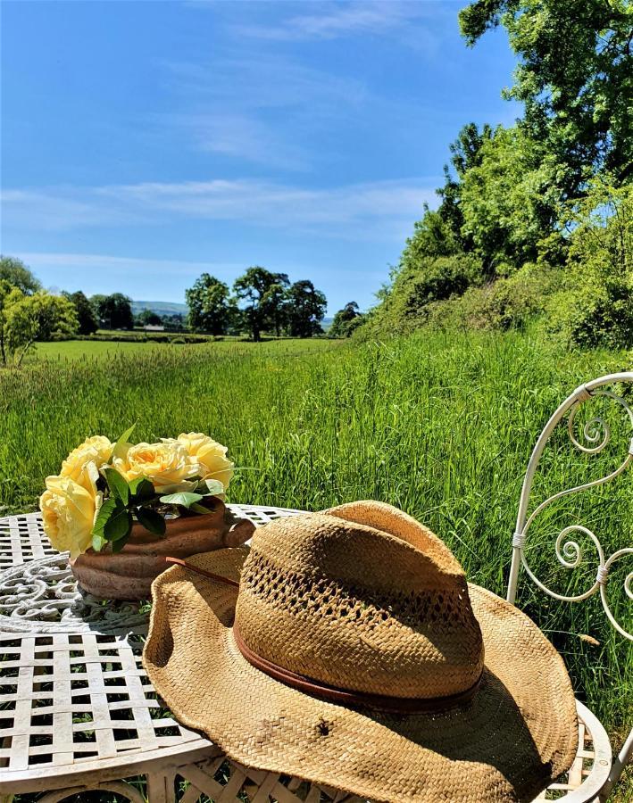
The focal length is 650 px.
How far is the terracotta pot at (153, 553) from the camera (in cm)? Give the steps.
Edges: (85, 591), (229, 513)
Physical size ≈ 35.4 cm
Size in the image = sqrt((229 - 85)^2 + (591 - 513)^2) = 164 px
Distance from the camera = focal length * physical size / size in the image = 650 * 35.4 / 164 = 140.3 cm
